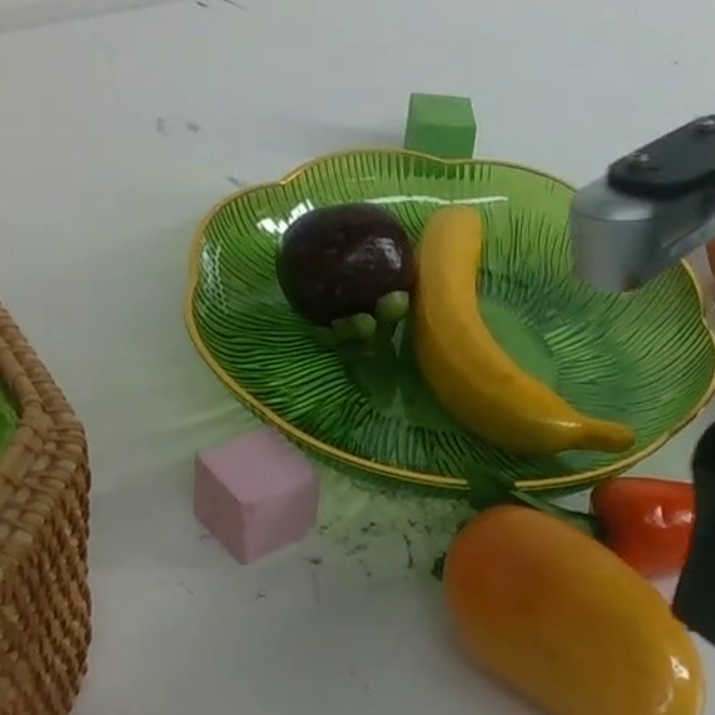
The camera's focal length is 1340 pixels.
Suppose the curved banana is dragged straight away from the dark mangosteen. Which way does it move in the camera's view, right or left?
right

Which side of the dark mangosteen needs a block so the curved banana can't slide sideways into it, left or right, from the camera's view?
right

